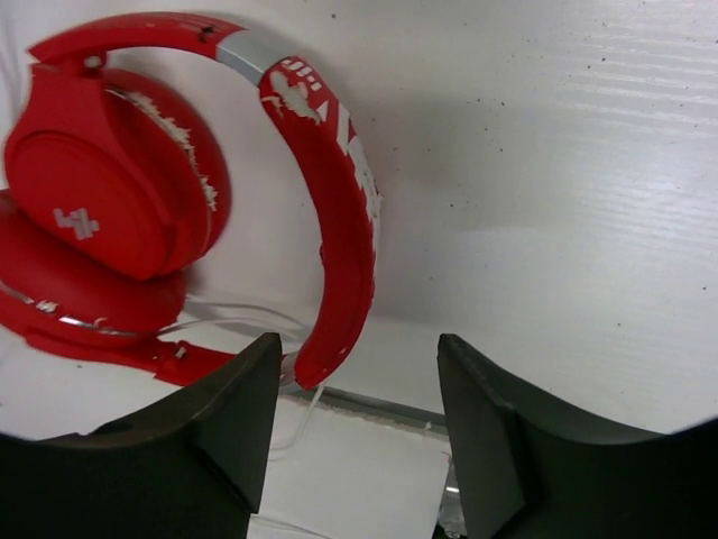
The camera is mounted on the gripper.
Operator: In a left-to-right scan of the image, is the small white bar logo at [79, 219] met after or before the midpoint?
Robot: Before
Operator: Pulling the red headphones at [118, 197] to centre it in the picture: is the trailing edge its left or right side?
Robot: Left
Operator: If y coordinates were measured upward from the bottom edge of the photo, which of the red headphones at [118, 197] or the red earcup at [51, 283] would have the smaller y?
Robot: The red earcup
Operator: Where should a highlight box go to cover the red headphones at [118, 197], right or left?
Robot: Left
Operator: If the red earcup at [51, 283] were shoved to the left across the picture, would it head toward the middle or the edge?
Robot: The edge
